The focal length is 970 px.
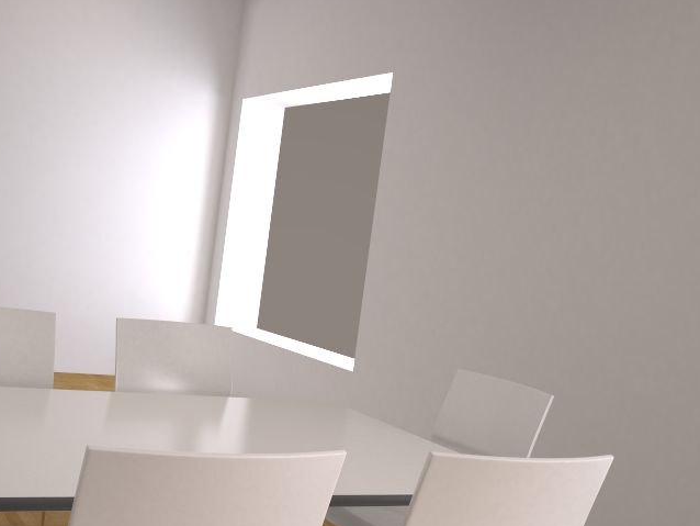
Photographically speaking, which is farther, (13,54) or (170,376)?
(13,54)

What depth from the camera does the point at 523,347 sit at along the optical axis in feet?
16.2

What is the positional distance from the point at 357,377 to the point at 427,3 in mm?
2357

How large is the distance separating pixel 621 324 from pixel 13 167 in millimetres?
5088

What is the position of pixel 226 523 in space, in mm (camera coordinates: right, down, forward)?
(-210, 442, 1631)

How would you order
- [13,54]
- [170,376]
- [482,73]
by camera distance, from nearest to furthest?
[170,376], [482,73], [13,54]

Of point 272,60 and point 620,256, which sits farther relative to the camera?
point 272,60

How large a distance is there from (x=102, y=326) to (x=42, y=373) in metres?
4.73

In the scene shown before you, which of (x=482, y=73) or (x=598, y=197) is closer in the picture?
(x=598, y=197)

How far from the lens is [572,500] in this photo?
6.68 ft

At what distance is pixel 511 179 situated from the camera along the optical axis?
516cm

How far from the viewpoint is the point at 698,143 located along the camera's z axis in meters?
4.17

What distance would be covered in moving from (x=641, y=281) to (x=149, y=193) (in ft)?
16.0

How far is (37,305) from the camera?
25.4 feet

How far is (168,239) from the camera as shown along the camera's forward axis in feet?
27.1

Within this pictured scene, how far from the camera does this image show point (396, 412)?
5.82 m

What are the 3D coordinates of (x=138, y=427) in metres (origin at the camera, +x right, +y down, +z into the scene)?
(-0.59, 0.46, 2.66)

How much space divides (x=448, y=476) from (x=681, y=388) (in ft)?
8.31

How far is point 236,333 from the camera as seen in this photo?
7.89 meters

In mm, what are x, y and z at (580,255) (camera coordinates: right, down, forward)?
(1090, -34, 4671)

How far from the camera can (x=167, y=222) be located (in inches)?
324

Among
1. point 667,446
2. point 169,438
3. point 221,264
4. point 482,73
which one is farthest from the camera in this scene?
point 221,264

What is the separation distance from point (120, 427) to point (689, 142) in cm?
277
